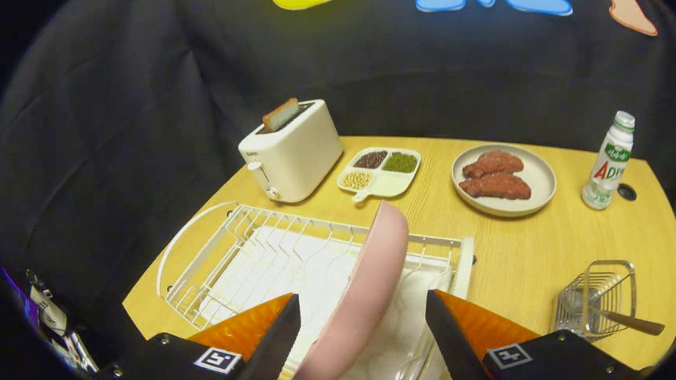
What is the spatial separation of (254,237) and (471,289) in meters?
0.395

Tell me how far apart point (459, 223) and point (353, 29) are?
55.1cm

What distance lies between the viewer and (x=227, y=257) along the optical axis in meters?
0.458

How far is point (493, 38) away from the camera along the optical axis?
1.255 ft

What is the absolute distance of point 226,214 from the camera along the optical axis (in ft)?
1.977

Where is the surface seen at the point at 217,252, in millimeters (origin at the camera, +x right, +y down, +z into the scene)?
(-255, 146, 485)

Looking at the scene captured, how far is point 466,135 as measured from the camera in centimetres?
58.5

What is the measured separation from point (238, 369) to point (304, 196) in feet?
1.585

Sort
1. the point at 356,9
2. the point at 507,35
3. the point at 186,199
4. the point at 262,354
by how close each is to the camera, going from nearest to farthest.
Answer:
the point at 262,354 < the point at 507,35 < the point at 356,9 < the point at 186,199

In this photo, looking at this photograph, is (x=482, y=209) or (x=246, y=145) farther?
(x=246, y=145)

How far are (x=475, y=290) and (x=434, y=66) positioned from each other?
21.01 inches

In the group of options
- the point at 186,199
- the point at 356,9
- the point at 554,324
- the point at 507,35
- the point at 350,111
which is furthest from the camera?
the point at 186,199

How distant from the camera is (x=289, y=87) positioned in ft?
2.340

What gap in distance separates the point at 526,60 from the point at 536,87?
76 mm

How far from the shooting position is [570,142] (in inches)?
16.91

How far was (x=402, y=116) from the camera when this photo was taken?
2.091ft

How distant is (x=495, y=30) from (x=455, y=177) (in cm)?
39.1

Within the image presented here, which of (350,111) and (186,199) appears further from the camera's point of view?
(186,199)

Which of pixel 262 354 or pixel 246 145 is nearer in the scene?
pixel 262 354

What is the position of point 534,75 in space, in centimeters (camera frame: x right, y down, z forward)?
(42.2, -29.7, 39.0)

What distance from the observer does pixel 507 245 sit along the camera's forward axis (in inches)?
12.28

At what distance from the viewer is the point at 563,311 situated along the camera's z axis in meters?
0.179

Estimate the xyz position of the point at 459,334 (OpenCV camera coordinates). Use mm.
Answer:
(49, 70, 83)
